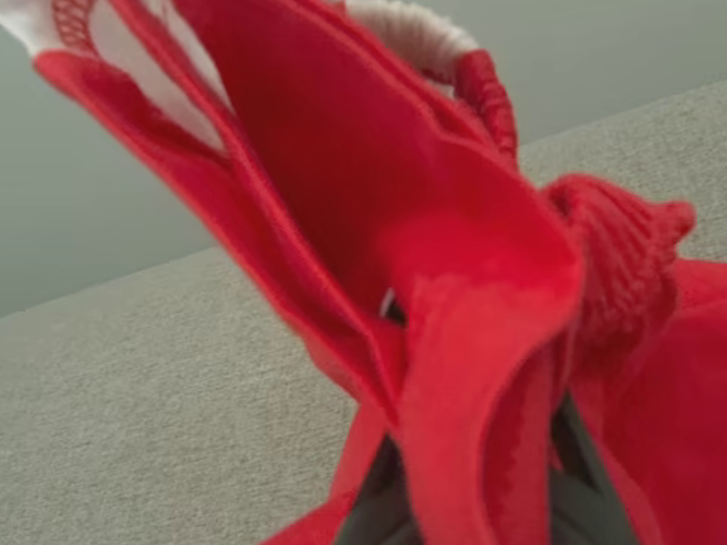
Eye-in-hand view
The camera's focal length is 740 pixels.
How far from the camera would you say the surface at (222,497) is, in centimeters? 23.1
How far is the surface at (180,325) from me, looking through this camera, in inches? 11.4
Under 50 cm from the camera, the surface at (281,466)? yes
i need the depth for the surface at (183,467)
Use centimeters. 24.5
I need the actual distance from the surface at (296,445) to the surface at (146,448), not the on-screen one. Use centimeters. 5.9
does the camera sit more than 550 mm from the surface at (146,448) no
